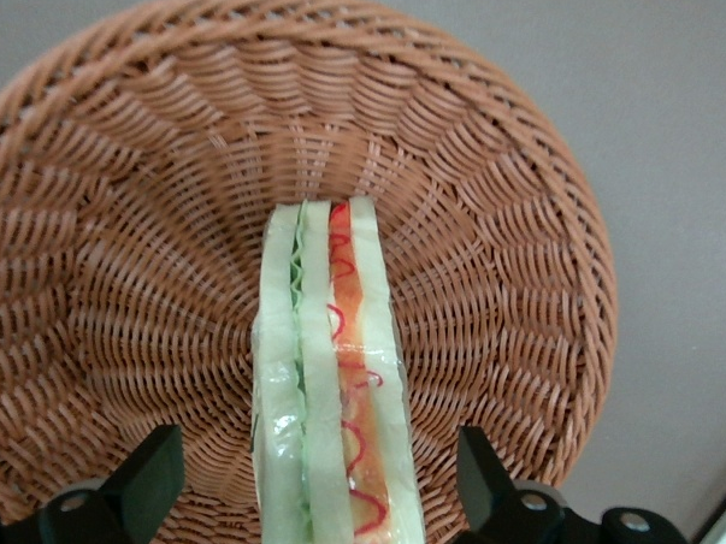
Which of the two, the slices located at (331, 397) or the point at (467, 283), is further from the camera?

the point at (467, 283)

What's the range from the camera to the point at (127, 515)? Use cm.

11.1 cm

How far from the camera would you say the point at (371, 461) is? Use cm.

14.6 cm

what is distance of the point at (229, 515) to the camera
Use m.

0.258 m

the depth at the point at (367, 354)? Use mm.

167 mm

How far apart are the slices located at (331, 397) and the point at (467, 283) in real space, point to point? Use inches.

4.4 in

